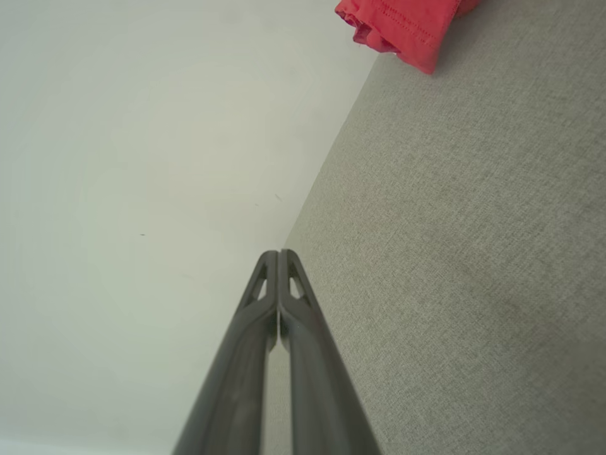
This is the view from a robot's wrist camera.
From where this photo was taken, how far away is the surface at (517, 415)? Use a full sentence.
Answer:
In camera coordinates, the surface at (517, 415) has a depth of 144mm.
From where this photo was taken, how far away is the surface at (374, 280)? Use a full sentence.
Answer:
In camera coordinates, the surface at (374, 280) has a depth of 265mm.
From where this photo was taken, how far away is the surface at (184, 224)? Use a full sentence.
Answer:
In camera coordinates, the surface at (184, 224) has a depth of 647mm.
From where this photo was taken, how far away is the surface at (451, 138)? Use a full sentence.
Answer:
In camera coordinates, the surface at (451, 138) has a depth of 237mm.
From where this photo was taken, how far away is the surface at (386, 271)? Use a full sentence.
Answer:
In camera coordinates, the surface at (386, 271) has a depth of 254mm.
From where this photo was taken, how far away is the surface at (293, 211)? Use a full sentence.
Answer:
In camera coordinates, the surface at (293, 211) has a depth of 663mm.
